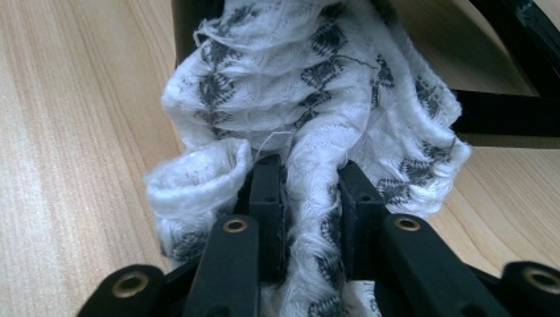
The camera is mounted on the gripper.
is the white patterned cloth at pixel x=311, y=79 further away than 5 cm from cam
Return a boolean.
true
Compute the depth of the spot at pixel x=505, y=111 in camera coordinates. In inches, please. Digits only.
6.2
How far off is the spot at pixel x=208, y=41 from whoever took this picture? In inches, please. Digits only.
3.0
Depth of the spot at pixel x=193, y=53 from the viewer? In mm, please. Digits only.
77
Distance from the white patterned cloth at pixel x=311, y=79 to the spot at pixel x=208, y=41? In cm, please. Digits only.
3.1
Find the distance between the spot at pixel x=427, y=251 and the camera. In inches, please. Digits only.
2.3
